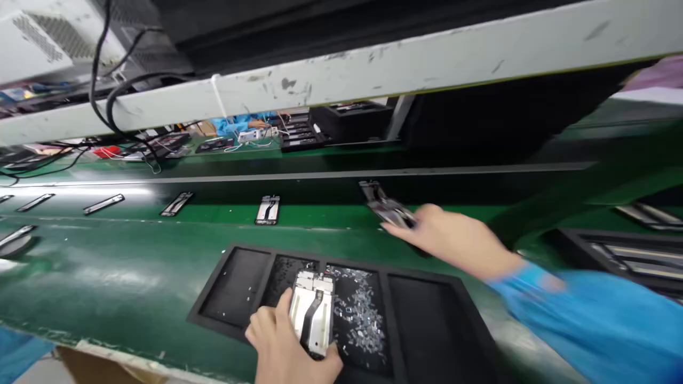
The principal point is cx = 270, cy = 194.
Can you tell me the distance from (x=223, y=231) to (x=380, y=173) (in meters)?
0.646

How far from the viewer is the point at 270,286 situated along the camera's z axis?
14.81 inches

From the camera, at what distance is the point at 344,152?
0.944 m

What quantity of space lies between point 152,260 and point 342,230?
22.34 inches

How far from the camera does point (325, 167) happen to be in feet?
3.865

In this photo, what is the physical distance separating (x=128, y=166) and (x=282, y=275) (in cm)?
149.4

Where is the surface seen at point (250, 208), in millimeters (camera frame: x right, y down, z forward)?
(-75, 68, 640)

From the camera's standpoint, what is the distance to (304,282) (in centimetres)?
33.6

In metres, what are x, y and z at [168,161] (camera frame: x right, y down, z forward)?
(-0.691, -0.296, 1.144)

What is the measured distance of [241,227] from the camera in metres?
0.531

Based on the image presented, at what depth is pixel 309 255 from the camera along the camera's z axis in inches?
15.89

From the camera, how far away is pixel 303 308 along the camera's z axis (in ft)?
0.990

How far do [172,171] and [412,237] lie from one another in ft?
4.484

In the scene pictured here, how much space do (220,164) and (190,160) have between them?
0.693 ft

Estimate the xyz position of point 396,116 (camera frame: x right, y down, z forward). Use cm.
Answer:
(55.1, -45.4, 74.0)

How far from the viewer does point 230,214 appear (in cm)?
60.9

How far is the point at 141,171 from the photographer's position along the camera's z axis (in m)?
1.228
